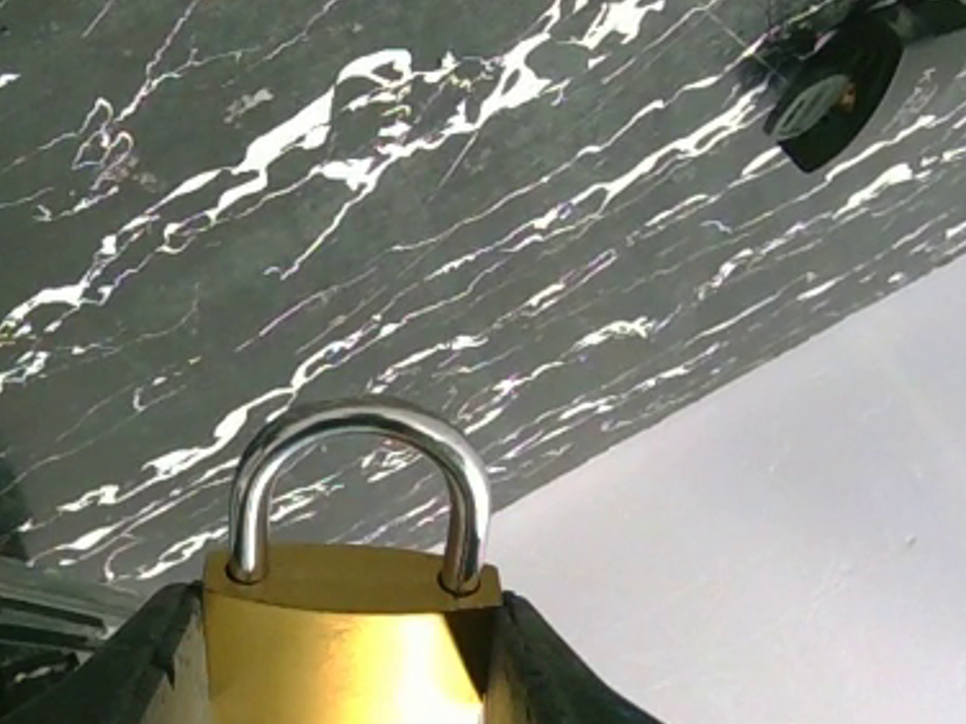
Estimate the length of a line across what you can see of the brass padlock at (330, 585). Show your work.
Physical size ≈ 3.8 cm
Edges: (204, 585), (499, 585)
Size in pixels = 499 - 204 = 295 px
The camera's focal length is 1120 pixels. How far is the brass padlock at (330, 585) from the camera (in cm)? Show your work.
Depth = focal length * physical size / size in pixels = 1120 * 3.8 / 295 = 14.4 cm
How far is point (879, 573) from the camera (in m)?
0.747
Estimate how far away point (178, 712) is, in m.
0.117
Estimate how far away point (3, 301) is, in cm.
28.5
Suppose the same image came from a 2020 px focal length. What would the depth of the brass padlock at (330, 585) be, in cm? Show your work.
Depth = focal length * physical size / size in pixels = 2020 * 3.8 / 295 = 26.0 cm
